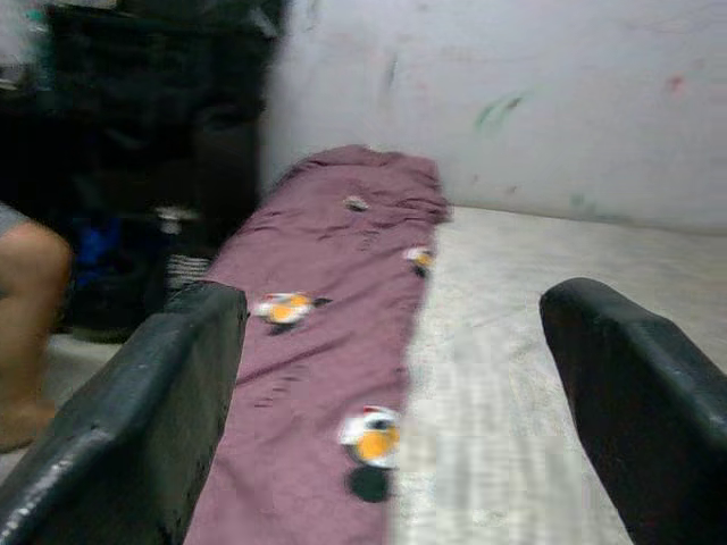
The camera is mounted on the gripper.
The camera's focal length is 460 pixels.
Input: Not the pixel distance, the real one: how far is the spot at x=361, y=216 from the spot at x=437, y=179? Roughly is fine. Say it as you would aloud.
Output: twelve inches
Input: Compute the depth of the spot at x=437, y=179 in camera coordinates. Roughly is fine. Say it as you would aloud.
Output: fifty inches
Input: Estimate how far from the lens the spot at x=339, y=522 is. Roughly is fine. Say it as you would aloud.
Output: eighteen inches
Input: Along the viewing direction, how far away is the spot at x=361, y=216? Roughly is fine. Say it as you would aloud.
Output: forty-three inches
